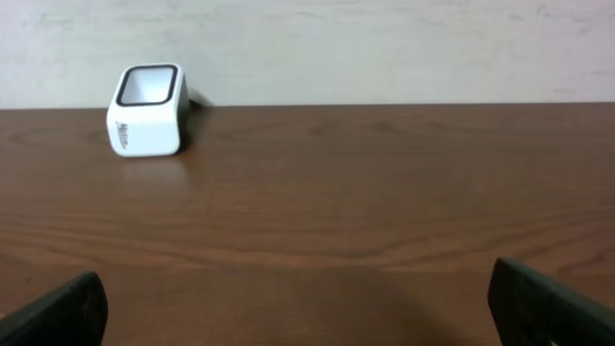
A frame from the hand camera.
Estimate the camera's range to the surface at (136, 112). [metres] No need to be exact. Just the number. 0.45
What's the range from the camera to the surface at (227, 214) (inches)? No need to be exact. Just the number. 15
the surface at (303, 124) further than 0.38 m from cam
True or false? True.
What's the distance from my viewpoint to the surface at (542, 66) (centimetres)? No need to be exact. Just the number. 56
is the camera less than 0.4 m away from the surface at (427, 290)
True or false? True.
